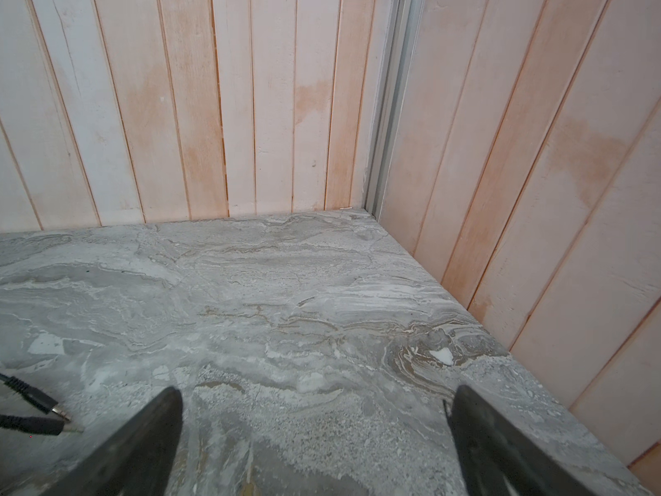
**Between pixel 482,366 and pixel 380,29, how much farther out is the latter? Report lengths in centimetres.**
18.1

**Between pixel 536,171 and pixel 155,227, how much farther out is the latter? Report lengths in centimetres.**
10.0

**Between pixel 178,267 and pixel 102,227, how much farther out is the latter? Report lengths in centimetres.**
5.3

